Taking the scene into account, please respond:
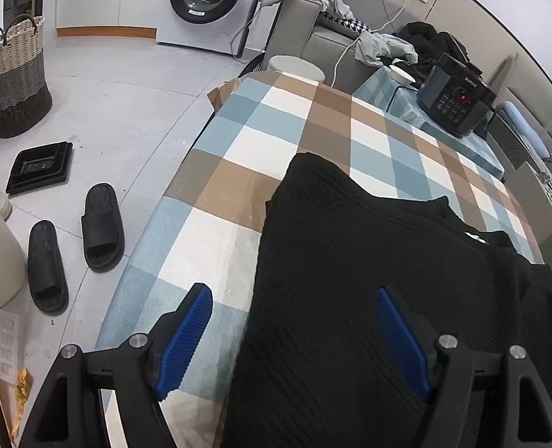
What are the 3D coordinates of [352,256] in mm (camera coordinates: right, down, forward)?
(55, 24, 186)

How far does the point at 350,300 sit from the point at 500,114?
2.830 meters

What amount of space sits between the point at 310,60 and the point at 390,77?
0.447 meters

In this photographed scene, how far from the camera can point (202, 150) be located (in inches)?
9.38

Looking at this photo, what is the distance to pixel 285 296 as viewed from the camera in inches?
6.04

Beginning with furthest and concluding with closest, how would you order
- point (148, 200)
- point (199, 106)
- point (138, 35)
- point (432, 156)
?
point (138, 35) → point (199, 106) → point (148, 200) → point (432, 156)

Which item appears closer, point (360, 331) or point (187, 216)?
point (360, 331)

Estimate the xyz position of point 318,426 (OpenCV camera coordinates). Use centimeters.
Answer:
(2.2, 11.3, 11.4)

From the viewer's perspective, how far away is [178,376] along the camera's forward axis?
0.072 metres

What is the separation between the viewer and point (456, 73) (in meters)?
0.637

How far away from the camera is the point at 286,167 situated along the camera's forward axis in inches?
10.10

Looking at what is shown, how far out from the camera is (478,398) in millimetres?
134

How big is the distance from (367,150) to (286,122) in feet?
0.369

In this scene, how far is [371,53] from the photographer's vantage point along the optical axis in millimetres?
1068

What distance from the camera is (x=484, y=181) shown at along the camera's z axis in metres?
0.431

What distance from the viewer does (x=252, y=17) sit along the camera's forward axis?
3.946ft

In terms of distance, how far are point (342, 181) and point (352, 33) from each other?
144.2cm

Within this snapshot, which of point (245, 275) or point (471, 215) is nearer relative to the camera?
point (245, 275)

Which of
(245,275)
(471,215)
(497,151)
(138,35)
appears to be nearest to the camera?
(245,275)

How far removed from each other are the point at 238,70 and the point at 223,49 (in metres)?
0.240

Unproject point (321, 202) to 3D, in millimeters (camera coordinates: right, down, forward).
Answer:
(35, -16, 200)

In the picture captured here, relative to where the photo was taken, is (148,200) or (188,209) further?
(148,200)

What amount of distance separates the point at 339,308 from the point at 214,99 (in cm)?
42.8
